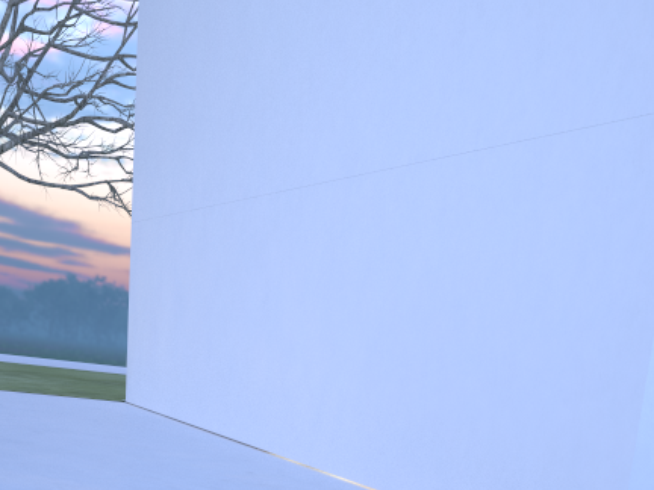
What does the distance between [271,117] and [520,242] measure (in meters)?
3.19

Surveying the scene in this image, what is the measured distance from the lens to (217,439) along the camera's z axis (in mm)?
8190

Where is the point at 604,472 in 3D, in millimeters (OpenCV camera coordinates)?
(916, 680, 4215)

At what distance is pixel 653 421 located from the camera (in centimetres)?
411

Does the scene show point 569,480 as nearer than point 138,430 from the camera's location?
Yes

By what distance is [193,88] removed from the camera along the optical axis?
31.7 ft

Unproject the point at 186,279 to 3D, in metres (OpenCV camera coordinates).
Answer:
(-0.97, 0.23, 9.52)

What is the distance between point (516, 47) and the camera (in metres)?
5.28

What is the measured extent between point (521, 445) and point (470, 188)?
1.15m

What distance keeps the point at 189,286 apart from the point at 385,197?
133 inches

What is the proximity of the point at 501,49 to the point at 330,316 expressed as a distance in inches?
72.3

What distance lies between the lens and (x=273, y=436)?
7468mm

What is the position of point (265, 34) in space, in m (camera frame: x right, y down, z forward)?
(-0.33, -1.07, 8.22)

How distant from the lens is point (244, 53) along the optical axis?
859 centimetres

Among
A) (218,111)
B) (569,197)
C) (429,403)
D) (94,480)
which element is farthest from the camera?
(218,111)

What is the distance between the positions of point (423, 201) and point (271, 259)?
2027 mm

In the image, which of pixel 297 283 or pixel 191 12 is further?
pixel 191 12

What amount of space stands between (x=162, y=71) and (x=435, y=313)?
210 inches

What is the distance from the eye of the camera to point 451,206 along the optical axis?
18.4 ft

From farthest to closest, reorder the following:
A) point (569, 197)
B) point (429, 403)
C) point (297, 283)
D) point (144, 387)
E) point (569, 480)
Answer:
point (144, 387)
point (297, 283)
point (429, 403)
point (569, 197)
point (569, 480)

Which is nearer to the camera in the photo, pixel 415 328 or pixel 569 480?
pixel 569 480

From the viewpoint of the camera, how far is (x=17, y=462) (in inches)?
220

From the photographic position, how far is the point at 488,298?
5198mm
